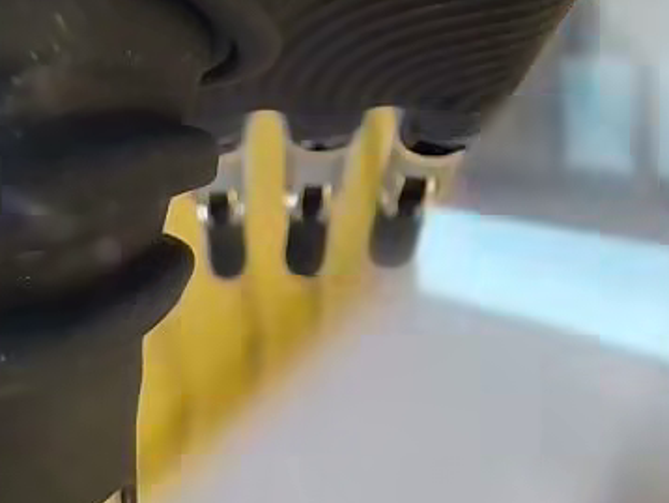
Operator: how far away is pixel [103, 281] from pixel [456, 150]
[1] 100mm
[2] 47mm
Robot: 1
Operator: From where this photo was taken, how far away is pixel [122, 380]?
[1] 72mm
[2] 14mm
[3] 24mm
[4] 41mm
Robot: 1
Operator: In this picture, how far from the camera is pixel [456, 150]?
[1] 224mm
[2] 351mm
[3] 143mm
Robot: 3
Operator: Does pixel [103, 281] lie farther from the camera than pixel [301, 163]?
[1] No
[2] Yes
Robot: 1
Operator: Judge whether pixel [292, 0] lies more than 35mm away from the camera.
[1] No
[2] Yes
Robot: 2
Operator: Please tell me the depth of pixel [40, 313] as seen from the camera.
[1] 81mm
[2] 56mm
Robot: 2
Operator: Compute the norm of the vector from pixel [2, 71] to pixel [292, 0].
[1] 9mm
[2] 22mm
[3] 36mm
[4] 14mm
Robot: 3
